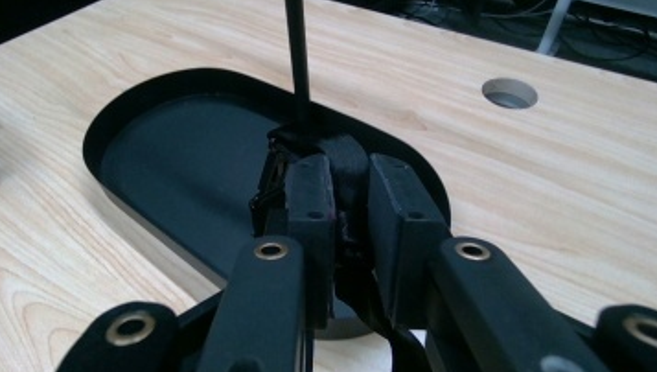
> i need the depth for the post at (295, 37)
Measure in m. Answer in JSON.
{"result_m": 0.265}
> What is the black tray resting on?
The black tray is on a light wooden table.
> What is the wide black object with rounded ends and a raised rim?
A black tray
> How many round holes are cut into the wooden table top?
There is one round hole in the table top.
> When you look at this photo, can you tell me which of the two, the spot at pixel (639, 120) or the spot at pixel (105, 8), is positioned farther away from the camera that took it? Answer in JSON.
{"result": "spot at pixel (105, 8)"}
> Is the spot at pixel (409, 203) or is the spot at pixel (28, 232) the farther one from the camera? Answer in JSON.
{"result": "spot at pixel (28, 232)"}
